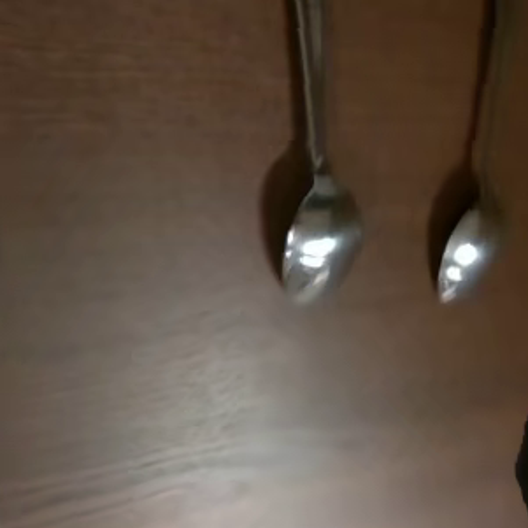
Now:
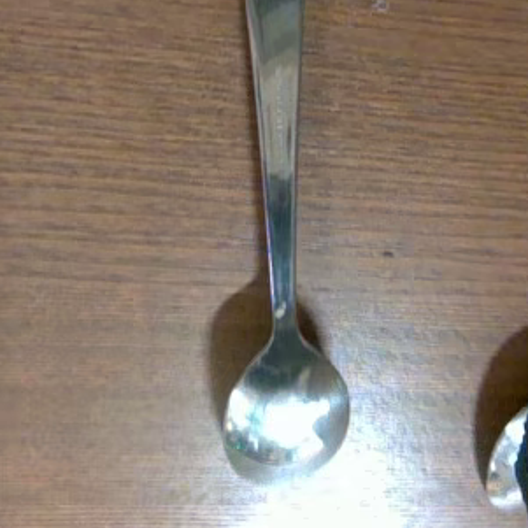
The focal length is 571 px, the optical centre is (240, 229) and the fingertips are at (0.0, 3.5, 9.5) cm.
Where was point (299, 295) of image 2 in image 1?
[321, 156]
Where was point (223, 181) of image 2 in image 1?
[270, 73]
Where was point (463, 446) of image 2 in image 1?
[421, 261]
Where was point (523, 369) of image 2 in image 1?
[452, 199]
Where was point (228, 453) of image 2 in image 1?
[281, 282]
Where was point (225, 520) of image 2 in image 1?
[273, 337]
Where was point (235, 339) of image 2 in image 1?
[281, 193]
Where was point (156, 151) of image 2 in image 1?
[225, 52]
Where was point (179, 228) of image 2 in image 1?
[241, 111]
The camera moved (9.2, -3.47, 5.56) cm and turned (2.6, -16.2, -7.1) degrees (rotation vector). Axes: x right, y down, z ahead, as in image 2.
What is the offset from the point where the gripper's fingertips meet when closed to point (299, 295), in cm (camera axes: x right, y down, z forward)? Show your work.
In image 1: (321, 156)
Lens distortion: small
Without the rotation = (321, 156) rotated by (-2.6, 16.2, 7.1) degrees = (504, 199)
Disparity in x = 504 - 299 = 205 px
Pixels from centre = 504 - 240 = 264 px
Depth = (focal length · move right - pixels from centre · move ahead) / disparity = (571 · 9.2 - 264 · 5.56) / 205 = (5253.2 - 1467.84) / 205 = 3785.36 / 205 = 18.5 cm
Right of the camera = (x - centre x) · depth / focal length = (299 - 240) · 18.5 / 571 = 1.9 cm
Down from the camera = (y - centre y) · depth / focal length = (295 - 229) · 18.5 / 571 = 2.1 cm
Offset = (right, down, depth) - fingertips = (1.9, 2.1, 18.5) - (0.0, 3.5, 9.5) = (1.9, -1.4, 9.0) cm
Is that point where the fingertips would close? no
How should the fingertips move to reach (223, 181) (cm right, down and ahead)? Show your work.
In image 1: (270, 73)
Lens distortion: small
Without the rotation = (270, 73) rotated by (-2.6, 16.2, 7.1) degrees = (456, 107)
Disparity in x = 456 - 223 = 233 px
Pixels from centre = 456 - 240 = 216 px
Depth = (focal length · move right - pixels from centre · move ahead) / disparity = (571 · 9.2 - 216 · 5.56) / 233 = (5253.2 - 1200.96) / 233 = 4052.24 / 233 = 17.4 cm
Right of the camera = (x - centre x) · depth / focal length = (223 - 240) · 17.4 / 571 = -0.5 cm
Down from the camera = (y - centre y) · depth / focal length = (181 - 229) · 17.4 / 571 = -1.5 cm
Offset = (right, down, depth) - fingertips = (-0.5, -1.5, 17.4) - (0.0, 3.5, 9.5) = (-0.5, -5.0, 7.9) cm
Is that point where the fingertips would close? no
